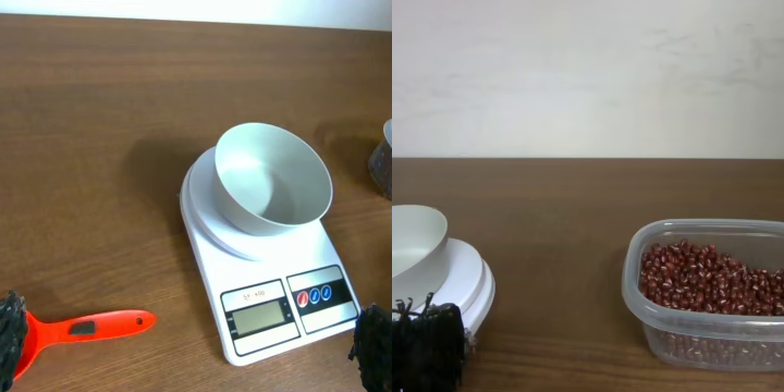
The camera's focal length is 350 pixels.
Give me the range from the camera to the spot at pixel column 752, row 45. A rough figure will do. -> 50 centimetres.
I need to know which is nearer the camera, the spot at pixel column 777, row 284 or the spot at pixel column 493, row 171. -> The spot at pixel column 777, row 284.
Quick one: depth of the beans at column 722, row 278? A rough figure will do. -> 27 centimetres.
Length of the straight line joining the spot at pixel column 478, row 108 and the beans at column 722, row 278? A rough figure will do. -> 53 centimetres.
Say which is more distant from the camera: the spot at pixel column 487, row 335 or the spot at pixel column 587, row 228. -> The spot at pixel column 587, row 228.
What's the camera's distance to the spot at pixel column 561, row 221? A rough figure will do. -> 47 centimetres.
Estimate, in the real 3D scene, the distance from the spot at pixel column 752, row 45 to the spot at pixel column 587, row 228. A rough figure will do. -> 37 centimetres.
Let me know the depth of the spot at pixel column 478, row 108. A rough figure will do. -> 65 centimetres.
